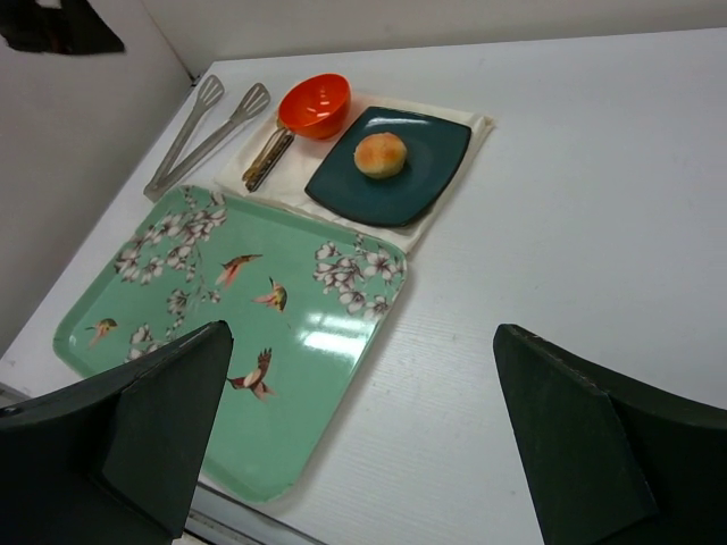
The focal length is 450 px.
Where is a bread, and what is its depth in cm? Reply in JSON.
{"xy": [381, 154], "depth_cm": 55.4}
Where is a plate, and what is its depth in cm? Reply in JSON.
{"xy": [426, 170], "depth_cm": 55.5}
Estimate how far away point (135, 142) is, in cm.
88.4
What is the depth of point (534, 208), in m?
0.498
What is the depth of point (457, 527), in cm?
36.5
